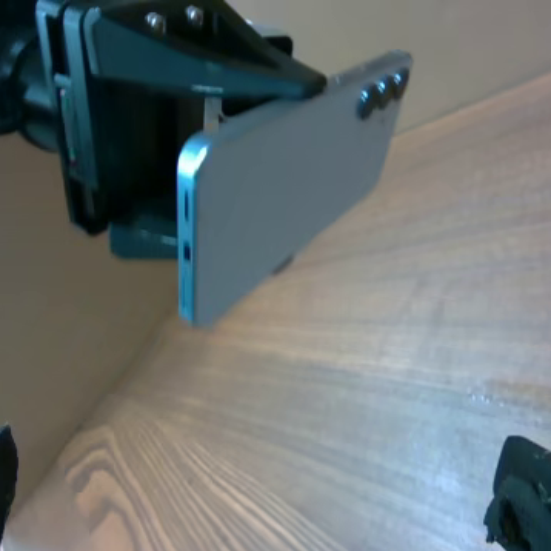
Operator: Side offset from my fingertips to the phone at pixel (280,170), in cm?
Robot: Right: 0.8 cm
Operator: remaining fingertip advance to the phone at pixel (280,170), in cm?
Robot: 9.9 cm
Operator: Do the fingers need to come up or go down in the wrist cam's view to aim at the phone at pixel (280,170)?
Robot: Up
